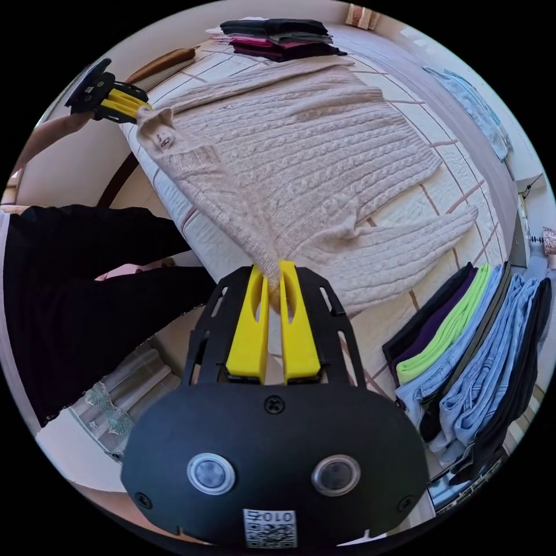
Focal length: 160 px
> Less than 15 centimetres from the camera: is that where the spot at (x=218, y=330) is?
yes
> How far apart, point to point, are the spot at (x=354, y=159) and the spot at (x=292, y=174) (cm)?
9.2 centimetres
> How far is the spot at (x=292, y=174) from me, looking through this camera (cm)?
17.6 centimetres
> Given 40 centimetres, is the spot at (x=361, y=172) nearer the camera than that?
yes
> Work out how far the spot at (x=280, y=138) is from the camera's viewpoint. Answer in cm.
17.0 centimetres
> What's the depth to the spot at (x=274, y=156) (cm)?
17.4 centimetres
